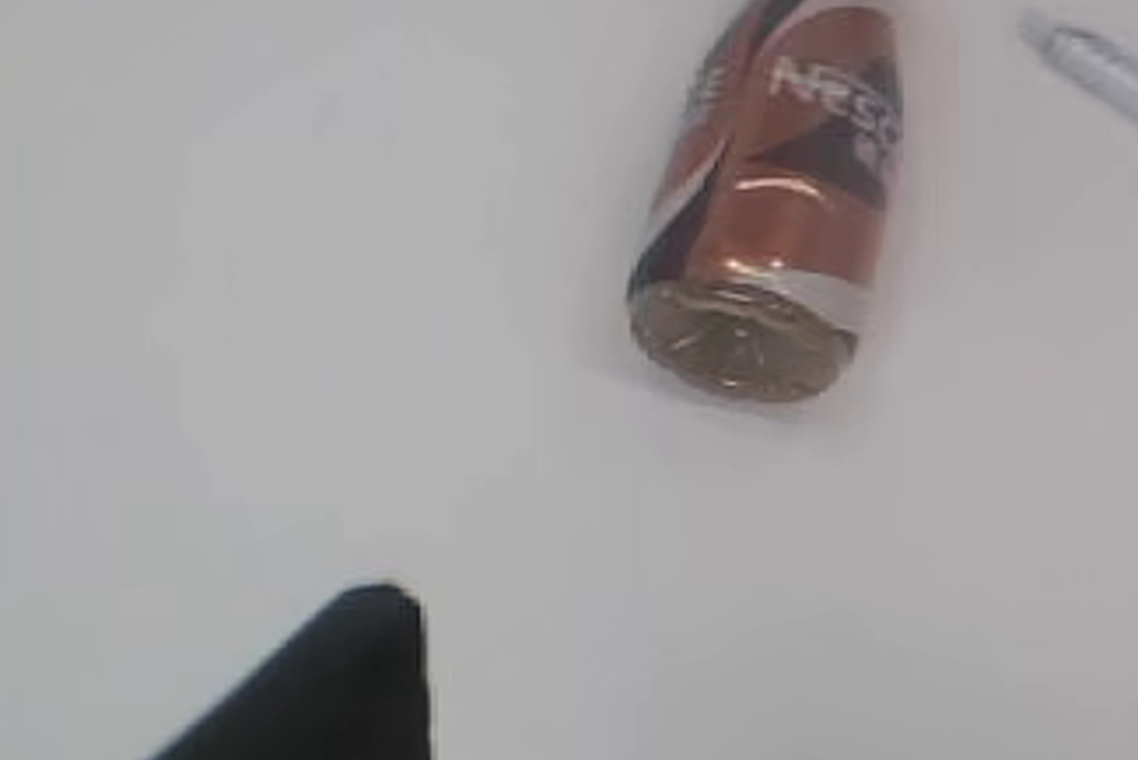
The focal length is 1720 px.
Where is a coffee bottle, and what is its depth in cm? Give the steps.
Position in the image: (782, 138)
Edge pixels: (689, 102), (896, 168)
Size in pixels = √((896 − 689)² + (168 − 102)²) = 217 px
Actual size ≈ 5.5 cm
Depth = focal length × actual size / size in pixels = 1720 × 5.5 / 217 = 43.6 cm
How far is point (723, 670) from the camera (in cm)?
41.2
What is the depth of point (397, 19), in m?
0.49
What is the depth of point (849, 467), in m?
0.44
